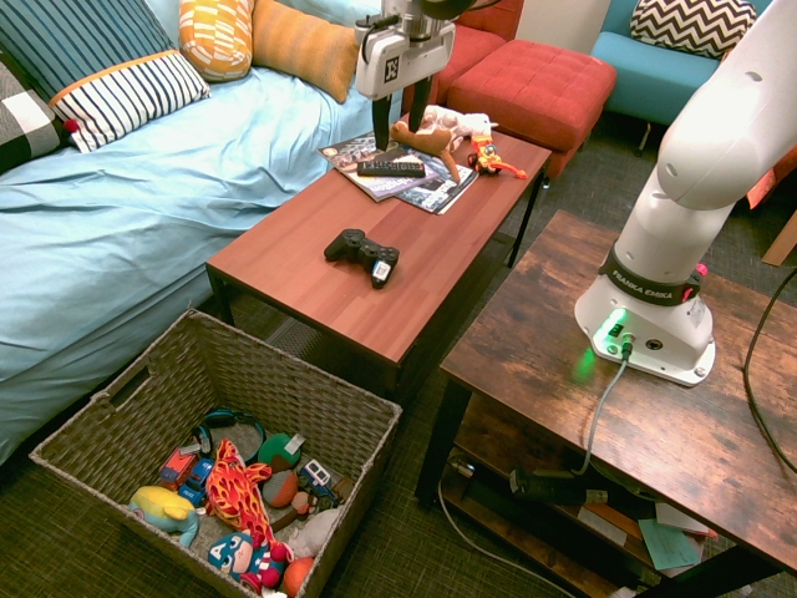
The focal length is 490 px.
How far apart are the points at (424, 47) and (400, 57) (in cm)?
5.9
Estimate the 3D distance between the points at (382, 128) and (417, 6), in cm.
21.4
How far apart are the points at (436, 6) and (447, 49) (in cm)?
24.5
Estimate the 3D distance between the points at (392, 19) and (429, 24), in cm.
4.9
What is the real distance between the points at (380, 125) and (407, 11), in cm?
16.1
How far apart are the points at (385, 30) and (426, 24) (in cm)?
5.7
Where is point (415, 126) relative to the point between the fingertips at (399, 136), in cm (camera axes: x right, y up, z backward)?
2.8, 2.3, -1.8
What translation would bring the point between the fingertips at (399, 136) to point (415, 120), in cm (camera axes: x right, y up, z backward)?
2.7, 3.1, -1.1
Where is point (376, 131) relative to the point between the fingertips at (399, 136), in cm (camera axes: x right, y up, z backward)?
-3.5, -0.7, 4.5
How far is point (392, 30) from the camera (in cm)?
66.4
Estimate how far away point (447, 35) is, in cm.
74.9
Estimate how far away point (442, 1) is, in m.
0.530
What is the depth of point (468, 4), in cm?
53.4
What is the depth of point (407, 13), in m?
0.643
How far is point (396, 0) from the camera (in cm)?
63.8
